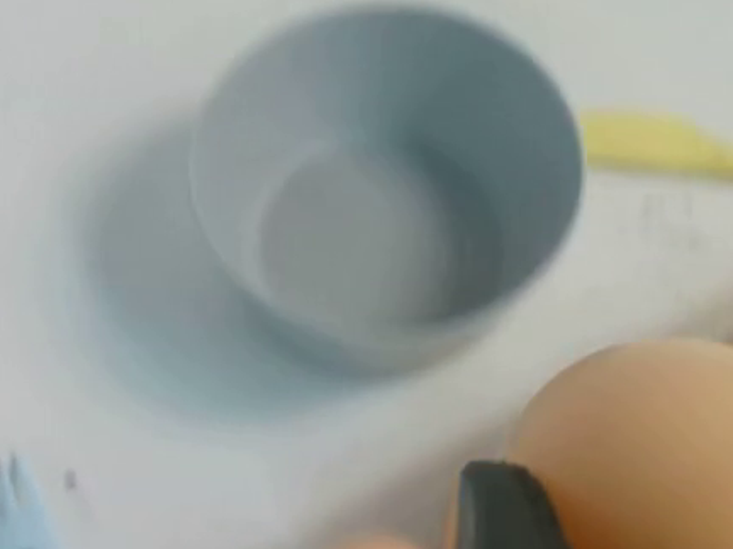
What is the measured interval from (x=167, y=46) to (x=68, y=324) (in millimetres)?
139

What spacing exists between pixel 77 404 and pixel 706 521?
10.55 inches

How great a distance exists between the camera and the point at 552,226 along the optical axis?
1.128 feet

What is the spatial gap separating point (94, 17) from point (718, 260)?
0.274 m

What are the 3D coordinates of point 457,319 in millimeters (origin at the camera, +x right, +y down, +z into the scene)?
(31, 15, 354)

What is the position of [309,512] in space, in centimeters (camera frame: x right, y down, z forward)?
(-1.8, 7.5, 32.2)

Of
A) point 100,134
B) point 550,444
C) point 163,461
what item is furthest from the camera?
point 100,134

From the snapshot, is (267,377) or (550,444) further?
(267,377)

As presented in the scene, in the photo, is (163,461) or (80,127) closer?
(163,461)

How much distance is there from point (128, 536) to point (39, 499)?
3.0cm

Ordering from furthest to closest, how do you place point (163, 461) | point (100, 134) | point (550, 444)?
1. point (100, 134)
2. point (163, 461)
3. point (550, 444)

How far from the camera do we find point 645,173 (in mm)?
398

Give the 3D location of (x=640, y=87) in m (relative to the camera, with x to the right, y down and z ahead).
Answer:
(0.108, -0.074, 0.421)

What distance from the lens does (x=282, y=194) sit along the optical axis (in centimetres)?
38.4

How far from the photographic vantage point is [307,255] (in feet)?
1.221

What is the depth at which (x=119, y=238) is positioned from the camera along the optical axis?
382 mm

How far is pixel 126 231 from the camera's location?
383mm

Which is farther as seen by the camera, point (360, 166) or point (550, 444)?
point (360, 166)

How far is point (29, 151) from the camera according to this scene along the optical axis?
0.406 meters

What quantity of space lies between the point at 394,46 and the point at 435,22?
0.017 meters

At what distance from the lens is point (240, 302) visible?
36.5 centimetres

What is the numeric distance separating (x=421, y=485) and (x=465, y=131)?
0.133m

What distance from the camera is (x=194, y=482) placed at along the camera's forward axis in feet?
1.074
